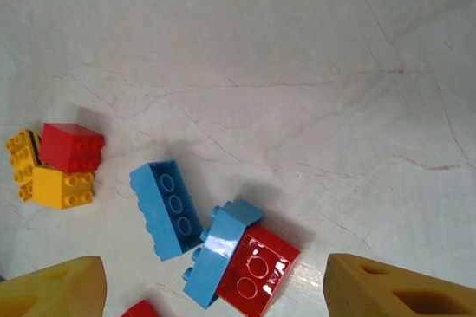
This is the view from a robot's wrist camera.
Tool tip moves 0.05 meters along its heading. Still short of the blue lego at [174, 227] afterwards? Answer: yes
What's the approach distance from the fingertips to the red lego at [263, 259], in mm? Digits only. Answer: 82
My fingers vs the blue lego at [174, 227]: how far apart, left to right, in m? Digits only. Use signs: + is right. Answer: -0.024
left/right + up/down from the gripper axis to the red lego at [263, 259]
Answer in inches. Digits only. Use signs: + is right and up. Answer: (1.2, -3.0)
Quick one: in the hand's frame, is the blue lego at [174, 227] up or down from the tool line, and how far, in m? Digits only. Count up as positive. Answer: -0.073
